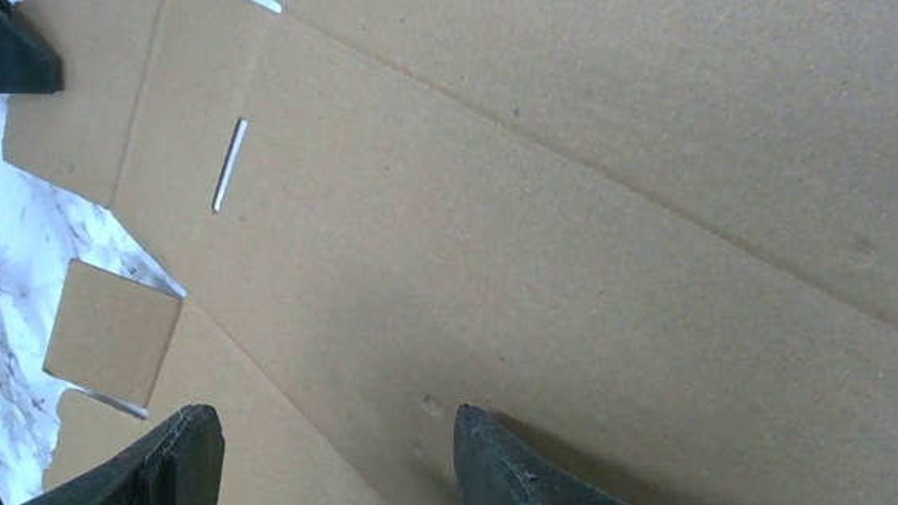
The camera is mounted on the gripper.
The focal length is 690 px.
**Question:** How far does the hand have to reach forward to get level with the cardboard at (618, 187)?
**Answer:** 2 cm

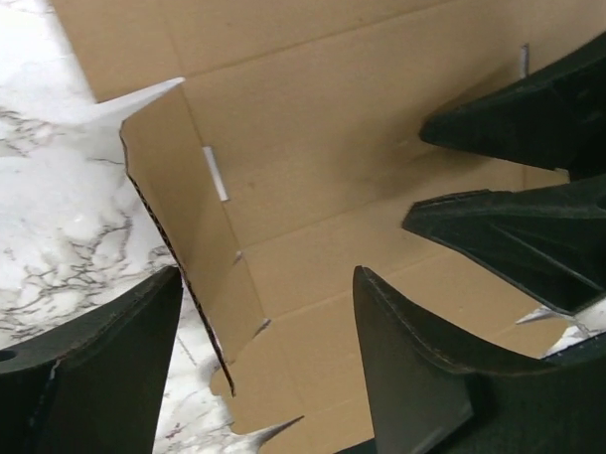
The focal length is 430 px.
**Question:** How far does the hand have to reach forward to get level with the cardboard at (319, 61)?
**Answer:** 10 cm

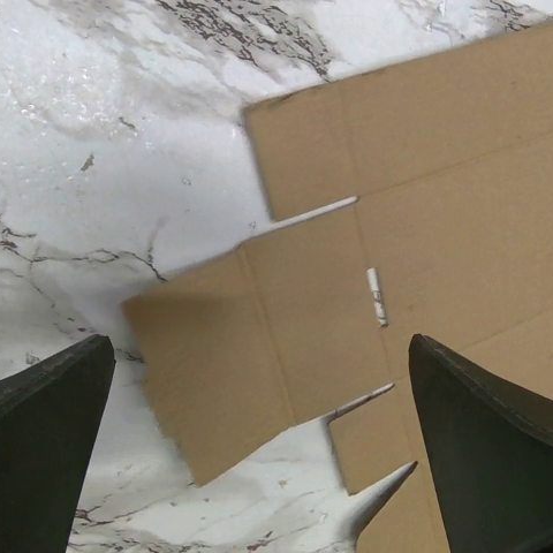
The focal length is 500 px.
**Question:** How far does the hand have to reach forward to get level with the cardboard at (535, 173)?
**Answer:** 11 cm

